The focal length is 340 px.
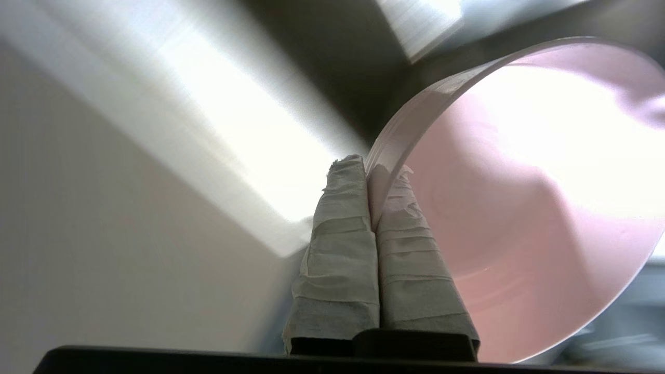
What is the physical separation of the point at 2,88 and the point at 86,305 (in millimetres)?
225

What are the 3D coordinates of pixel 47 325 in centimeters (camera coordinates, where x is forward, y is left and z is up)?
(32.0, 27.9, -13.4)

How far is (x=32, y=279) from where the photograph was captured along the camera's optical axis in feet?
1.035

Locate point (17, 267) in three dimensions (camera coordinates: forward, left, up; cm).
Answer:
(30.8, 29.7, -7.5)

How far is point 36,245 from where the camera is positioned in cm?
31.9

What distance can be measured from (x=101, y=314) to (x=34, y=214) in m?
0.121

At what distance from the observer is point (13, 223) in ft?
1.012

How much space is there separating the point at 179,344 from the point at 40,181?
23.4 cm

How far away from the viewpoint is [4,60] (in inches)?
12.32

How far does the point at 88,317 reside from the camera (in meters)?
0.343

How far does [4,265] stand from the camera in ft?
0.995

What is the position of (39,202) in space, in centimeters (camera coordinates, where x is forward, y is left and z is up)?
(32.4, 29.0, -1.5)

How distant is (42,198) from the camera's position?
1.066ft

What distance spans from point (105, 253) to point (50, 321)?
7.5 centimetres

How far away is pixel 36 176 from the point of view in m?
0.323

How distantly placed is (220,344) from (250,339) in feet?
0.136

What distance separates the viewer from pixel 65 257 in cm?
33.4
